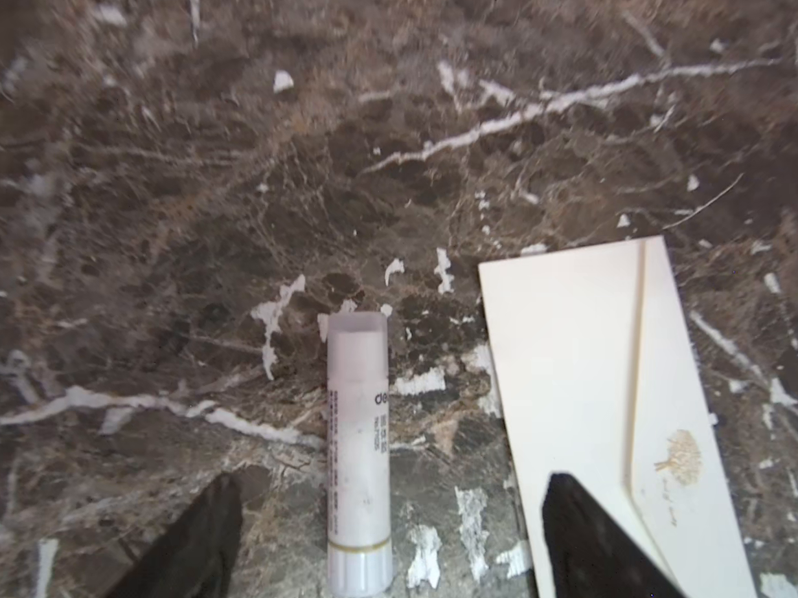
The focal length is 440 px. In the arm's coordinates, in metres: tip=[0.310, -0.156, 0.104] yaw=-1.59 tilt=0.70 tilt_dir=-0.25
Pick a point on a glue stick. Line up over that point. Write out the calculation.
Glue stick: pixel (358, 455)
Where the gripper would land: (349, 434)
Error right in the image: about 0.003 m
Error up in the image: about -0.007 m
Image right, in the arm's axes = (cos(yaw), sin(yaw)) = (cos(-1.59), sin(-1.59)) = (-0.019, -1.000)
Image up, in the arm's axes = (-sin(yaw), cos(yaw)) = (1.000, -0.019)
Move = error right * image right + error up * image up = 0.003 * (-0.019, -1.000) + (-0.007) * (1.000, -0.019) = (-0.007, -0.003) m
Target = tip + move = (0.310, -0.156) + (-0.007, -0.003) = (0.303, -0.159) m
Distance to move = sqrt((-0.007)^2 + (-0.003)^2) = 0.008 m
Already lined up (within 0.02 m)? 0.008 < 0.02, so yes
